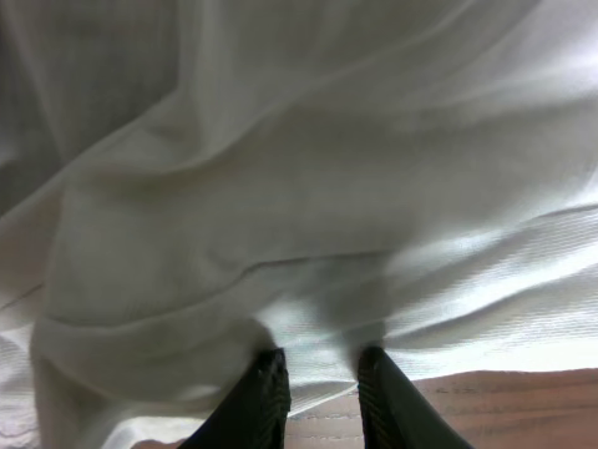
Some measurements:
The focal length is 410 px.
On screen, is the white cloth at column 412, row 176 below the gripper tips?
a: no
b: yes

a

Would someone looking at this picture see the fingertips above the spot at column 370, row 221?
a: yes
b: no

b

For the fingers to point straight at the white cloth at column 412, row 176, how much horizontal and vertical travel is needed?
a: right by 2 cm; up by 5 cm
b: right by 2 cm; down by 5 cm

a

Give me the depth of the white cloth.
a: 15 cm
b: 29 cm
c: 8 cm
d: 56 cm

c

